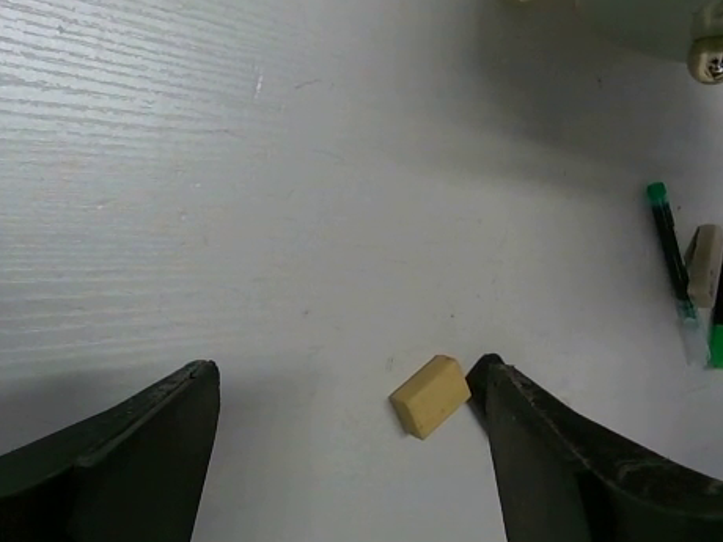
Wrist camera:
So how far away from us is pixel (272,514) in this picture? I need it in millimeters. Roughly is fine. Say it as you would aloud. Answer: two hundred thirty-five millimetres
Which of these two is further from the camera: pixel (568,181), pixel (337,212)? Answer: pixel (568,181)
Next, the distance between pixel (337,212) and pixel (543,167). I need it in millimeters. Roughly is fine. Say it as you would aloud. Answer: one hundred twenty-three millimetres
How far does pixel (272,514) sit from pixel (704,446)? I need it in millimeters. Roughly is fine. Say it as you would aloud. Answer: three hundred sixty-nine millimetres
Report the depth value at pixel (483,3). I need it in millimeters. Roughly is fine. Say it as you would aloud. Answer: two hundred seventy millimetres
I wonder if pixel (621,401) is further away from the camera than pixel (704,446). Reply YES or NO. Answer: NO
